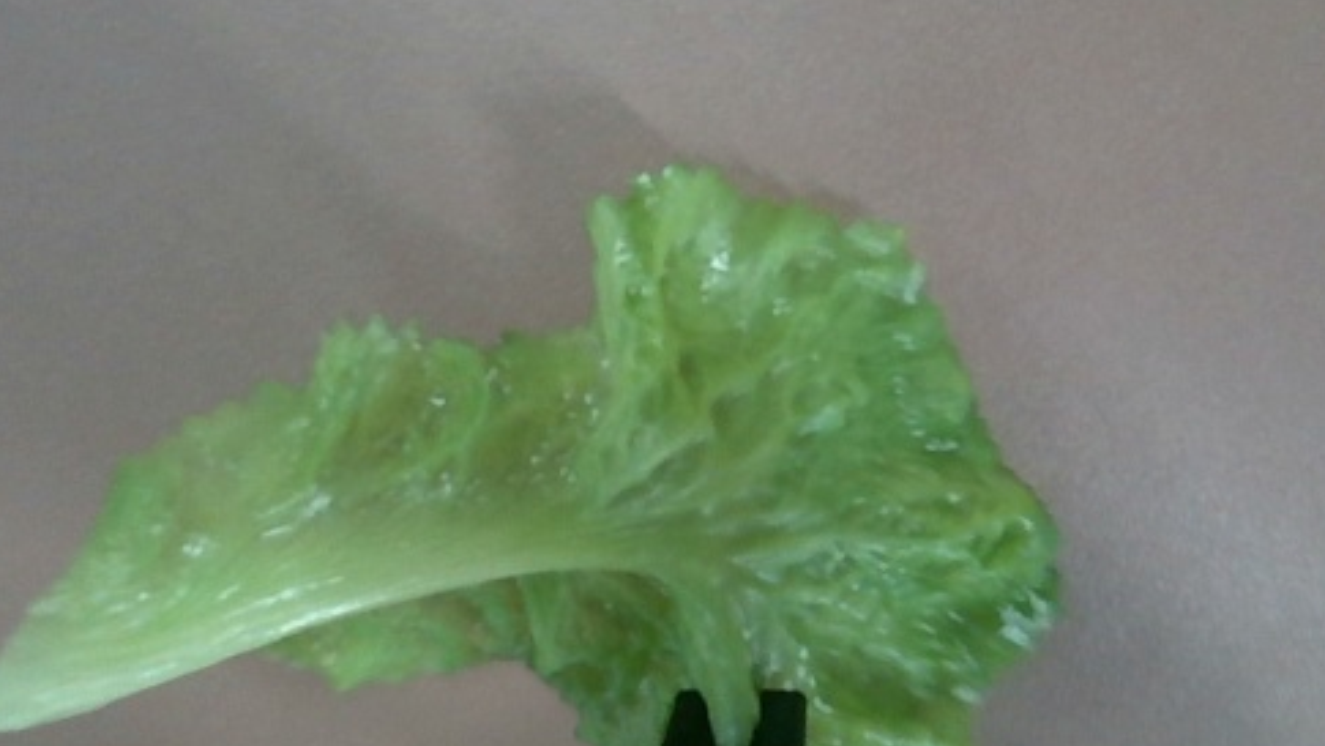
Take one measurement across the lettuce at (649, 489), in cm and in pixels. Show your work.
True size ~ 13.9 cm
Edge pixels: (181, 429), (1053, 542)
Apparent size = sqrt((1053 - 181)**2 + (542 - 429)**2) = 879 px
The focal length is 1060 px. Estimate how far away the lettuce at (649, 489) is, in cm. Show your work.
Distance = focal length * true size / apparent size = 1060 * 13.9 / 879 = 16.8 cm
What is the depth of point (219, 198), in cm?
17.6
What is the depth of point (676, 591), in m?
0.15
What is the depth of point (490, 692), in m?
0.20
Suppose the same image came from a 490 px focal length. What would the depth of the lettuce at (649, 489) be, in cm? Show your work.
Distance = focal length * true size / apparent size = 490 * 13.9 / 879 = 7.7 cm
